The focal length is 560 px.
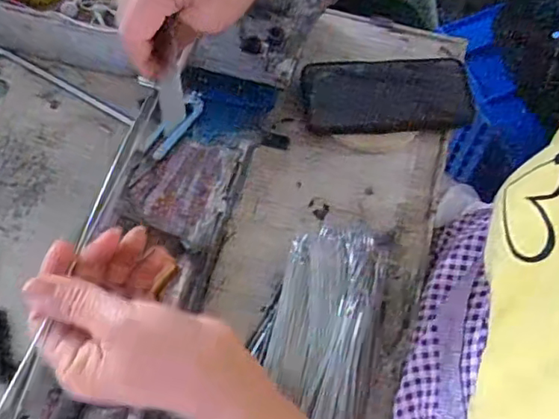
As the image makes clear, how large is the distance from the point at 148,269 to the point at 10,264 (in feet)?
0.475

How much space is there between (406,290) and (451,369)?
0.105 m

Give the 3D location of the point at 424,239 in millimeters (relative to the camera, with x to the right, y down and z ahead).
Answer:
(135, 28, 518)

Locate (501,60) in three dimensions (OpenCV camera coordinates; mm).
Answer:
(279, -187, 698)

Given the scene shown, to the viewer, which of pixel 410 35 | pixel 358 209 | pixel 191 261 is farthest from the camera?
pixel 410 35

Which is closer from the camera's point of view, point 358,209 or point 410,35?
point 358,209

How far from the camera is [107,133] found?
1.819 ft

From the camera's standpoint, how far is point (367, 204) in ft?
1.753

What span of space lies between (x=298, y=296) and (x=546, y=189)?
23.2 cm

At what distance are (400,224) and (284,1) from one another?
0.234 meters

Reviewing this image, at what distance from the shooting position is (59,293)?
30.1cm

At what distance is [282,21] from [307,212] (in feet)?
0.587

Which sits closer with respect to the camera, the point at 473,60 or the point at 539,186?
the point at 539,186

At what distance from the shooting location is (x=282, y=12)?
1.711ft

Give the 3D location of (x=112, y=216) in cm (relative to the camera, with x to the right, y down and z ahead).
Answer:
(-13.8, 0.6, 46.9)

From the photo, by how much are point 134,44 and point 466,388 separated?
12.47 inches

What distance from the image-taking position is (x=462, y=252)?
47.0 cm

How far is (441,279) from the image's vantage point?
0.468 meters

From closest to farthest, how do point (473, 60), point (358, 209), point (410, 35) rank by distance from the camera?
point (358, 209), point (410, 35), point (473, 60)

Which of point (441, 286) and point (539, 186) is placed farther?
point (441, 286)

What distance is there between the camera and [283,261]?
0.503m

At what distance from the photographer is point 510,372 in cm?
29.6

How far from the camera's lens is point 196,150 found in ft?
1.641
